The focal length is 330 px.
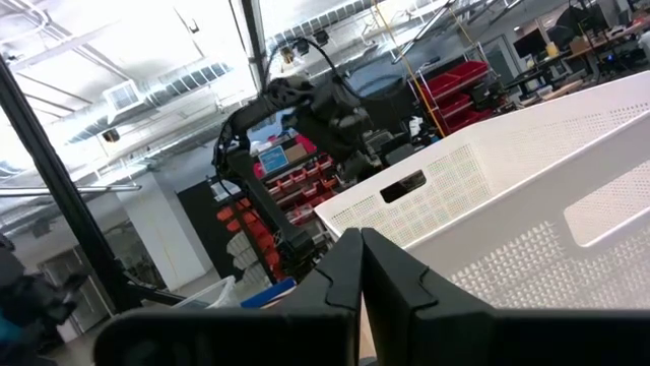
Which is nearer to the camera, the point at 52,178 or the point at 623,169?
the point at 623,169

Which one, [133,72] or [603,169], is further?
[133,72]

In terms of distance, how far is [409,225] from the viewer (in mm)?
536

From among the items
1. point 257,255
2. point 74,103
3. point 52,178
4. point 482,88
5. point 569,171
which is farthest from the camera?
point 482,88

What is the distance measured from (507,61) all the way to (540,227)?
6092 millimetres

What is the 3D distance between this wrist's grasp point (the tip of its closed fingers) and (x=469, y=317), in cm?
7.1

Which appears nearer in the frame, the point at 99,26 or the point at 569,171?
the point at 569,171

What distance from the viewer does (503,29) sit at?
17.236 ft

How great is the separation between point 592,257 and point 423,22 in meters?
5.876

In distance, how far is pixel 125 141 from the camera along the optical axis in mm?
4489

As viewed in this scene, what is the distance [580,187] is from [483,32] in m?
6.161

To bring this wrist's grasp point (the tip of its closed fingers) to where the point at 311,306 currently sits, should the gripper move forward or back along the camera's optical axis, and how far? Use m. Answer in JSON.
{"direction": "back", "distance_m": 0.051}

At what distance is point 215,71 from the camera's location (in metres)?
3.947

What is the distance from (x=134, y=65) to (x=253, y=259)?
2539mm

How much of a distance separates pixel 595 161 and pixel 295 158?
2249 mm

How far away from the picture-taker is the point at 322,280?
0.226ft

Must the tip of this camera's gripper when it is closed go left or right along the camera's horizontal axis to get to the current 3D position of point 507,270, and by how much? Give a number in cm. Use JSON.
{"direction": "right", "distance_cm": 8.7}

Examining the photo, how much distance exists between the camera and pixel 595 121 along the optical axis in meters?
0.335

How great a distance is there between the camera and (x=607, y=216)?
36.8cm

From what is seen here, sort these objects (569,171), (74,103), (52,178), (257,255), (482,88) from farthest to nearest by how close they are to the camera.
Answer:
1. (482,88)
2. (74,103)
3. (257,255)
4. (52,178)
5. (569,171)

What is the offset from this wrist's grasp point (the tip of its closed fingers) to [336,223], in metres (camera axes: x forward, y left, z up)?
(0.416, -0.005, -0.042)

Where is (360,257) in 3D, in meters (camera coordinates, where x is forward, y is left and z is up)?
(0.081, -0.008, -0.018)

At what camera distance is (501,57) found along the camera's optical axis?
522.5 cm

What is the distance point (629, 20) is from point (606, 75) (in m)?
0.895

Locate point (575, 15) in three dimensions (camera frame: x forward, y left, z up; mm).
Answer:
(5199, -3982, 2714)

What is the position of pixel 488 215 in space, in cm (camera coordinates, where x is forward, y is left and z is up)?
(17.1, -8.4, -1.5)

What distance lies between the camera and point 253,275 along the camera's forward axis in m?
2.884
